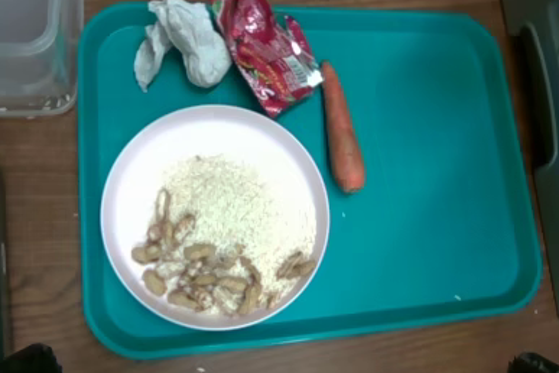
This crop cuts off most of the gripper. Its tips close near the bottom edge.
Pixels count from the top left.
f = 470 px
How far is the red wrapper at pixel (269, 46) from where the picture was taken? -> About 426 mm.
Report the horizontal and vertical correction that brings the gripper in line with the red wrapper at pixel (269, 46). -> It needs 14 mm to the left and 13 mm up.
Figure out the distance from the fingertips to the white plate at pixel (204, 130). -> approx 330 mm
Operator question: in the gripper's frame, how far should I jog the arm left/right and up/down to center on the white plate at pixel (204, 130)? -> The alignment correction needed for the white plate at pixel (204, 130) in gripper coordinates is 69 mm to the left and 48 mm down.
